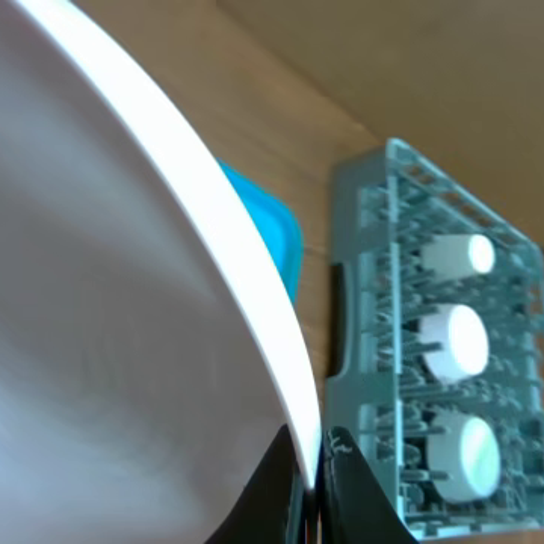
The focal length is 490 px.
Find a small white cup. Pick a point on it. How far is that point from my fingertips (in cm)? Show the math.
Where the fingertips would meet: at (309, 447), depth ≈ 9.5 cm
Small white cup: at (461, 451), depth ≈ 60.4 cm
Forward = object depth − fingertip depth = 60.4 − 9.5 = 50.9 cm
Right of the fingertips ≈ 18.3 cm
Down from the fingertips ≈ 18.6 cm
Total distance = √(forward² + right² + down²) = √(50.9² + 18.3² + 18.6²) = 57.2 cm
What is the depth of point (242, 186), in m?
0.566
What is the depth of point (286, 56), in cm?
69.9
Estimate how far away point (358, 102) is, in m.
0.767
